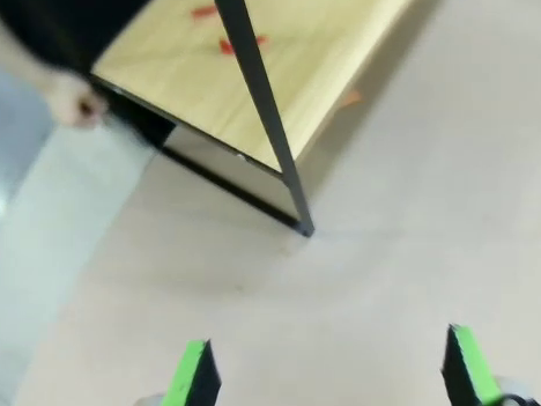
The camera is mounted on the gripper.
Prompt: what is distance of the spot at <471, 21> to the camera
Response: roughly 475mm

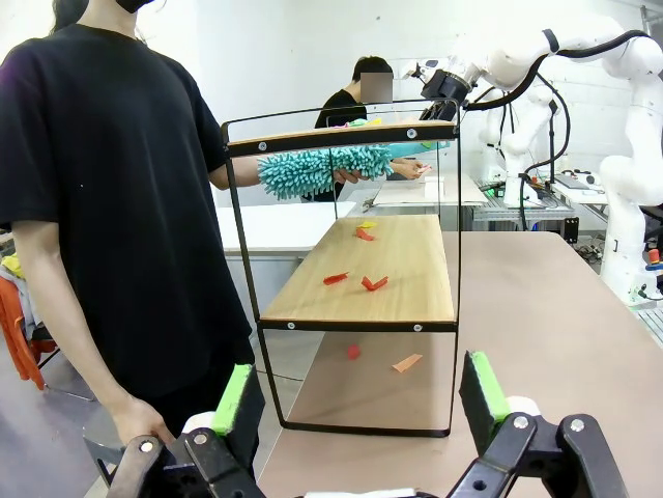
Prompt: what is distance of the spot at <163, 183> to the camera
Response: roughly 517mm

